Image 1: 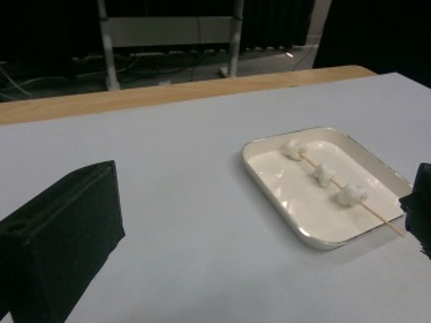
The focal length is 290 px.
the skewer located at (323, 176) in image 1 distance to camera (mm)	302
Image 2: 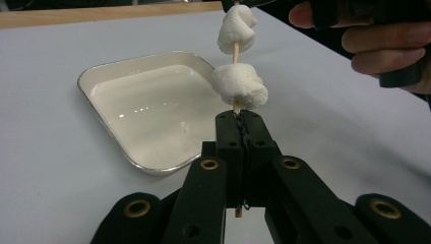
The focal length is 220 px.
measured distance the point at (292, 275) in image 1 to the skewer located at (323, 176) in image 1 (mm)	119
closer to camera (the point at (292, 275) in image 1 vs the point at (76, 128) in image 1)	point at (292, 275) in image 1
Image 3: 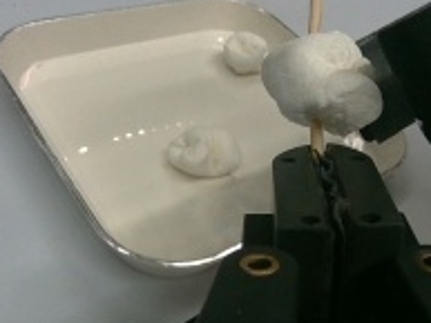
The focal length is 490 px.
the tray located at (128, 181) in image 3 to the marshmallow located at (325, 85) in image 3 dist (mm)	118
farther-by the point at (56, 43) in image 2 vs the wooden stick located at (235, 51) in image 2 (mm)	135
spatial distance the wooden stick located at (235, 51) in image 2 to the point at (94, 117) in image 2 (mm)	153
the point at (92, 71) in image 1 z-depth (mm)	1841
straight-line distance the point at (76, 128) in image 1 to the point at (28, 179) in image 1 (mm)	90
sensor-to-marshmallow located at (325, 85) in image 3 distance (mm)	100
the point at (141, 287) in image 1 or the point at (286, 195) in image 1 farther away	point at (286, 195) in image 1
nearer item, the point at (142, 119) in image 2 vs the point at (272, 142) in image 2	point at (272, 142) in image 2
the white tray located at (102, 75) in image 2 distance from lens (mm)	240
